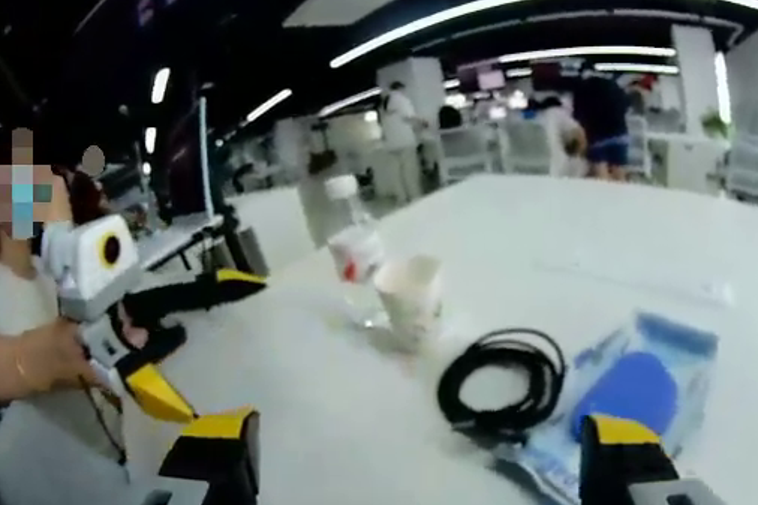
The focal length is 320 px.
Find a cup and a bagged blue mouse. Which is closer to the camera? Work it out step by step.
Cup: pixel (414, 322), depth ≈ 29.7 cm
Bagged blue mouse: pixel (646, 375), depth ≈ 20.5 cm
Comparison: 20.5 < 29.7
Closer: bagged blue mouse
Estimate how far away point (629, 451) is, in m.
0.065
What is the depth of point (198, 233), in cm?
47.6
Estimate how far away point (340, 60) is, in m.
4.292
